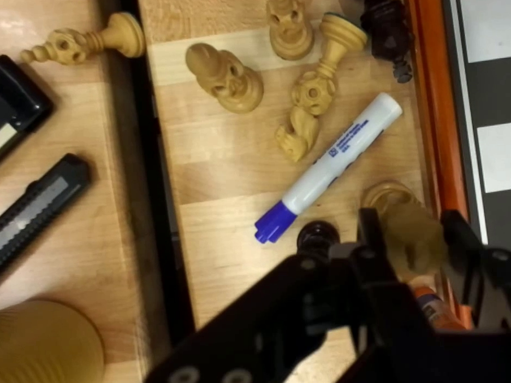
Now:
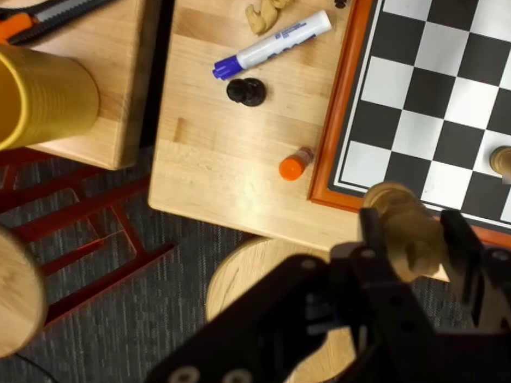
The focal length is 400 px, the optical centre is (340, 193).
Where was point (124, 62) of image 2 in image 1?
[120, 271]
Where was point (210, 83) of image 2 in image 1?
[254, 253]
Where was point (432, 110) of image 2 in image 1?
out of view
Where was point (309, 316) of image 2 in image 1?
on the gripper
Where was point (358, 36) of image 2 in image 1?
[444, 107]
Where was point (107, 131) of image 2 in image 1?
[126, 380]
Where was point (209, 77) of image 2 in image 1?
[250, 244]
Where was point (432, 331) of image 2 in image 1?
on the gripper
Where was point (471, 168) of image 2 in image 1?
out of view
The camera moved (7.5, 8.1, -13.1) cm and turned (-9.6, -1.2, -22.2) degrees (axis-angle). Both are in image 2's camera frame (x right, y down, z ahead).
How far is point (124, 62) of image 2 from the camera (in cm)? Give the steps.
In image 1: (120, 271)
Lens distortion: small
With the camera's turn undone = (120, 271) rotated by (9.6, 1.2, 22.2) degrees = (131, 118)
Disparity in y = 118 - 62 = 56 px
Pixels from centre = 118 - 193 = -75 px
Depth = (focal length * move down - pixels from centre * move ahead) / disparity = (400 * 8.1 - (-75) * (-13.1)) / 56 = (3240 - 982.5) / 56 = 2257.5 / 56 = 40.3 cm
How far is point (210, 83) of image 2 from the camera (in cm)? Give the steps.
In image 1: (254, 253)
Lens distortion: small
With the camera's turn undone = (254, 253) rotated by (9.6, 1.2, 22.2) degrees = (260, 152)
Disparity in y = 152 - 83 = 69 px
Pixels from centre = 152 - 193 = -41 px
Depth = (focal length * move down - pixels from centre * move ahead) / disparity = (400 * 8.1 - (-41) * (-13.1)) / 69 = (3240 - 537.1) / 69 = 2702.9 / 69 = 39.2 cm
